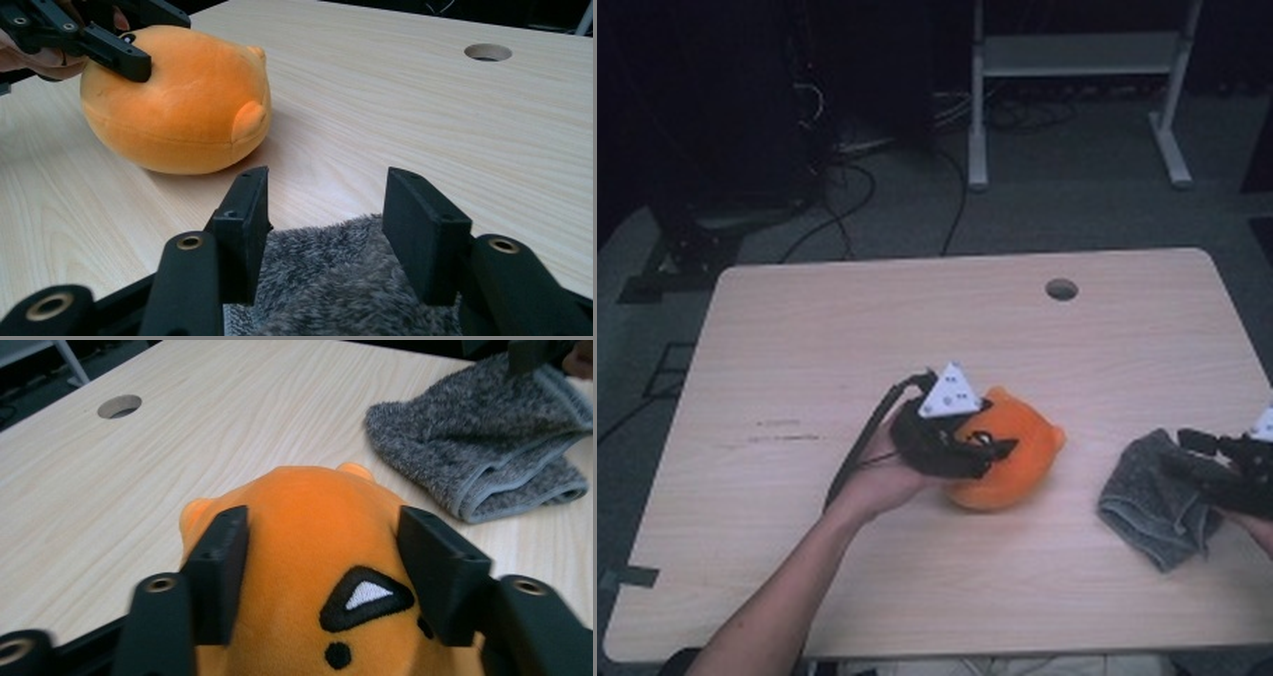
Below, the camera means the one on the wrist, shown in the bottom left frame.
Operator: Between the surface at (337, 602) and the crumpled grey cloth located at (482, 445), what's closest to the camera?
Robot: surface at (337, 602)
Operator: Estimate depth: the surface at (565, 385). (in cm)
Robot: 20.9
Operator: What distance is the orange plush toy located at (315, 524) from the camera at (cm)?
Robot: 9.1
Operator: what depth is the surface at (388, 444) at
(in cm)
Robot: 25.8
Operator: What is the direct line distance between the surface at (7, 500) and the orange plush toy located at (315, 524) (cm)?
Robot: 30.9
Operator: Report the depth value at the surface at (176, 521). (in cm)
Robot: 23.7
